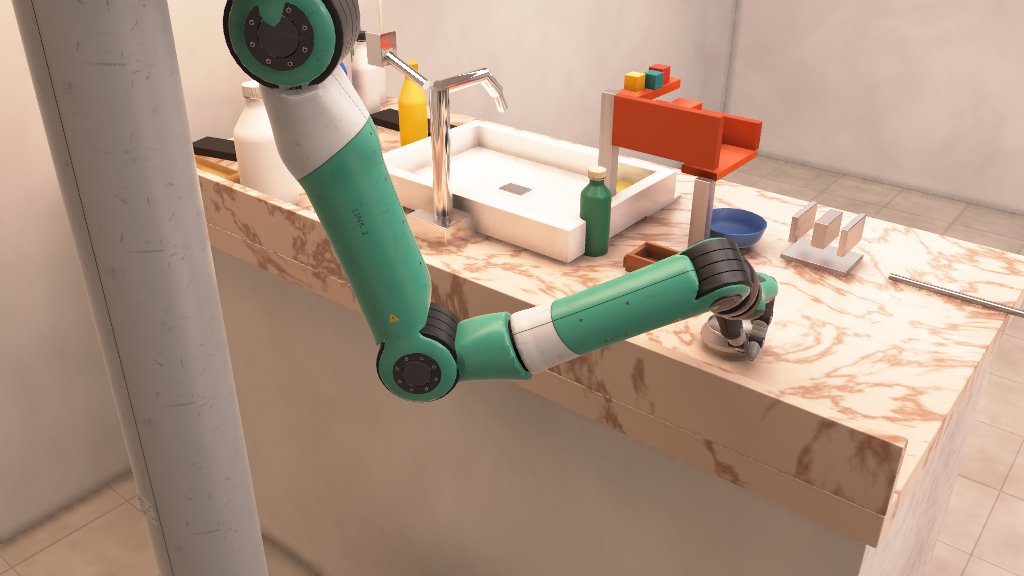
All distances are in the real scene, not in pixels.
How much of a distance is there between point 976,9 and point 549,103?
77.85 inches

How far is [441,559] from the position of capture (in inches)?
68.25

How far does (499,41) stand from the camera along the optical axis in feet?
10.24

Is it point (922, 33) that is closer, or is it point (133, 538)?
point (133, 538)

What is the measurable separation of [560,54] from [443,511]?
224.1 cm

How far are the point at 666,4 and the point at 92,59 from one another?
357.8 centimetres

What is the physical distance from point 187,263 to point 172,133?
124 mm

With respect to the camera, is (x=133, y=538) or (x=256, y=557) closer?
(x=256, y=557)

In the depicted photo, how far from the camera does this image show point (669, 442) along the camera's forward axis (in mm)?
1169

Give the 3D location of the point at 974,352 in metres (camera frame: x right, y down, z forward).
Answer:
(0.691, 0.096, 1.313)

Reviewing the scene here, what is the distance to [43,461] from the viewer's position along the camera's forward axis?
221.7cm

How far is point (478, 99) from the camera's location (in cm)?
312.7

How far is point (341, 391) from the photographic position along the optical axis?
1.74 metres

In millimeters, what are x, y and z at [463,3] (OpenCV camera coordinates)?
(-161, -945, 2919)

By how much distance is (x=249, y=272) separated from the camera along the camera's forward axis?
1790 millimetres

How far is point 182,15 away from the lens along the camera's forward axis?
215.2cm

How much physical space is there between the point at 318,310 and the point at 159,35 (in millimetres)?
973

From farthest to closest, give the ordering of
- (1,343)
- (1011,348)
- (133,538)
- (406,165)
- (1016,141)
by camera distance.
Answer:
(1016,141), (1011,348), (133,538), (1,343), (406,165)

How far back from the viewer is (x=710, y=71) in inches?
177.41

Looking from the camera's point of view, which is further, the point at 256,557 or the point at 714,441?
the point at 714,441

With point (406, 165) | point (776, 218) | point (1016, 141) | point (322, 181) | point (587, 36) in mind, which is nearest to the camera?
point (322, 181)

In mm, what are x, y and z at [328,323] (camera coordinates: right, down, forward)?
(-350, 68, 1675)

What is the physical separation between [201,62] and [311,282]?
96.9cm
